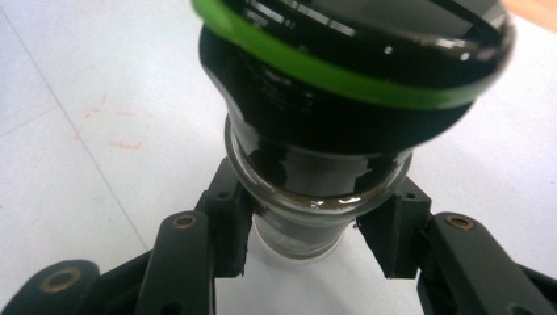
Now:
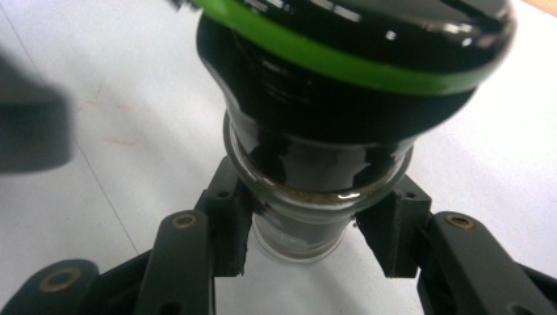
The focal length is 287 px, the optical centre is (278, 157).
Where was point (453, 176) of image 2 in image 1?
[429, 170]
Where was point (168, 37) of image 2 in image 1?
[167, 47]
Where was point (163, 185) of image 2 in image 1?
[166, 184]
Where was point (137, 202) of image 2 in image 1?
[142, 200]
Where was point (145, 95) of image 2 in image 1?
[146, 101]
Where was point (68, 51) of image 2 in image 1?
[74, 62]
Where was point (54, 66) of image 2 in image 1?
[61, 76]
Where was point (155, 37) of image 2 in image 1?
[154, 47]
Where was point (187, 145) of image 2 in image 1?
[186, 147]
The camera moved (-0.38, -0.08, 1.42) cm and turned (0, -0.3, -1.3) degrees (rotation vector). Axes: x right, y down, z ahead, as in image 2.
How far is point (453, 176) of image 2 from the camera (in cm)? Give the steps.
Same point in image 1: (429, 170)
Lens distortion: small
Without the rotation = (429, 170) rotated by (0, 0.3, 1.3) degrees = (431, 173)
Parallax in x = 431 − 453 = -22 px
Pixels from centre = 431 − 278 = 153 px
Depth = (focal length × move right − pixels from centre × move ahead) / parallax = (287 × (-0.38) − 153 × 1.42) / (-22) = (-109.06 − 217.26) / (-22) = -326.32 / (-22) = 14.8 cm
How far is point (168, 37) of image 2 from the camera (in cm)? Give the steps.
Same point in image 1: (167, 47)
Lens distortion: small
Without the rotation = (167, 47) rotated by (0, 0.3, 1.3) degrees = (171, 45)
Parallax in y = 45 − 37 = 8 px, too small to triangulate
Depth ≈ 19.1 cm
